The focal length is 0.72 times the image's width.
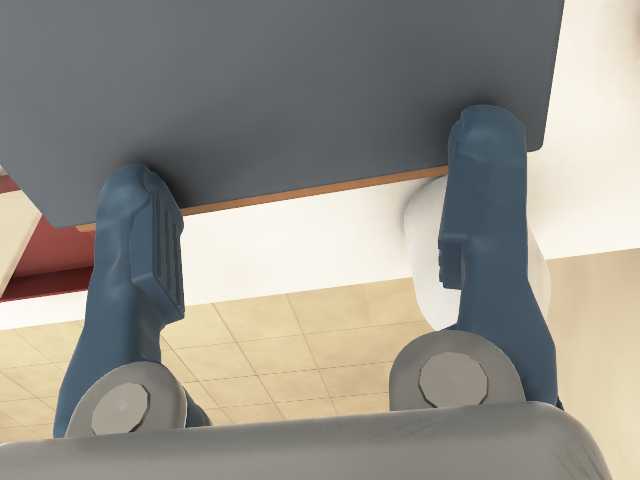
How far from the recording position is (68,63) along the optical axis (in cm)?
10.2

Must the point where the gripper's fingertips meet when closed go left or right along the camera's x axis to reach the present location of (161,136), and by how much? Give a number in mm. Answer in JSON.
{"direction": "left", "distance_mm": 36}

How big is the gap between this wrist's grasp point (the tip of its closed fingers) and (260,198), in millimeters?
21

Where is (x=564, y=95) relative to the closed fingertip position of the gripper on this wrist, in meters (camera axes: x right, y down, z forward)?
(0.151, -0.069, 0.159)

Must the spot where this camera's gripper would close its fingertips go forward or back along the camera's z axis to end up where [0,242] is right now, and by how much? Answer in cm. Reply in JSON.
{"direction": "forward", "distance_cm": 14.4}

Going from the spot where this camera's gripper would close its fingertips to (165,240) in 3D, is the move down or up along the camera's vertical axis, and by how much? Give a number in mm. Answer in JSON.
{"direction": "down", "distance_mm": 18}

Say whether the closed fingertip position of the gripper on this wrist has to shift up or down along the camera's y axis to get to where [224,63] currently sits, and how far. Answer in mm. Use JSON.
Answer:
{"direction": "up", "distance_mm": 21}

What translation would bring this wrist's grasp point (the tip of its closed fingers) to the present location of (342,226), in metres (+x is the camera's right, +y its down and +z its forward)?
(0.021, 0.008, 0.237)

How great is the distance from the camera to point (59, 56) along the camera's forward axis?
101mm

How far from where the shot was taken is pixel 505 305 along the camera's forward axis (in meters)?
0.07

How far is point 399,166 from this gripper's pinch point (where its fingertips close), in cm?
2.4

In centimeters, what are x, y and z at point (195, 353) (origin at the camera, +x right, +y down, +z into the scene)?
(-56.3, 51.3, 210.7)

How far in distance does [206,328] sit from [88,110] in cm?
194.3

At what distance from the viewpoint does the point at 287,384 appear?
2310mm

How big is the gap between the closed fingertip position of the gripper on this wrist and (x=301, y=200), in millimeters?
219

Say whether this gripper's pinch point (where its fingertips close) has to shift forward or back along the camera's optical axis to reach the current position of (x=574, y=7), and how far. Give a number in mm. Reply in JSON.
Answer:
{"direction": "forward", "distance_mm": 123}

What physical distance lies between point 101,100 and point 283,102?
42 mm

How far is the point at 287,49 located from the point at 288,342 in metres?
2.00

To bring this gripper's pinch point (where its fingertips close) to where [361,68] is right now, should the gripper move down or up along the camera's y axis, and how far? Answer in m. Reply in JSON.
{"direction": "up", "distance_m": 0.020}

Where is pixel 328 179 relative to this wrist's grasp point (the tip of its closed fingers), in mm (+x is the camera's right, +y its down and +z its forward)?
(6, 2, 3)
